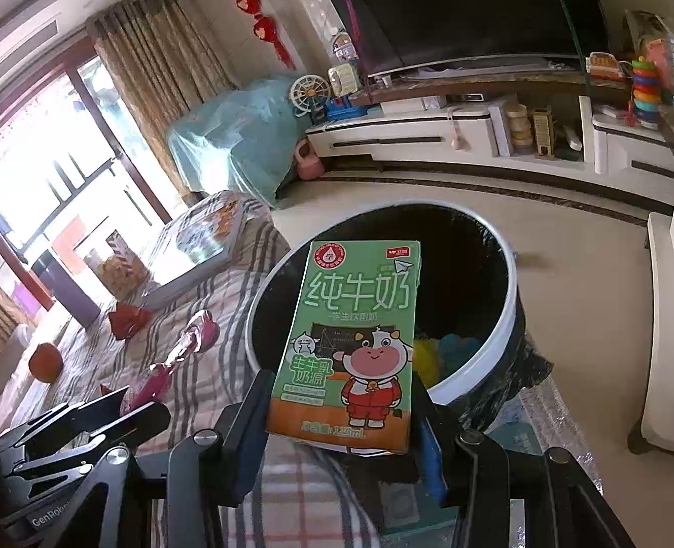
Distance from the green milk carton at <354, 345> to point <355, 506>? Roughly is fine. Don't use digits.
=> One hundred twenty millimetres.
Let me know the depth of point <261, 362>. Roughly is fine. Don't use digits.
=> Two hundred six millimetres.
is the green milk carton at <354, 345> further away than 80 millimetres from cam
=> Yes.
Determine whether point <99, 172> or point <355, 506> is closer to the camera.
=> Point <355, 506>.
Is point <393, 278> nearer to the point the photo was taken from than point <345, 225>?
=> Yes.
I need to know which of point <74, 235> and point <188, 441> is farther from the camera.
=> Point <74, 235>.
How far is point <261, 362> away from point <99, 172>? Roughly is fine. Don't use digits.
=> Four thousand one hundred twenty-six millimetres.
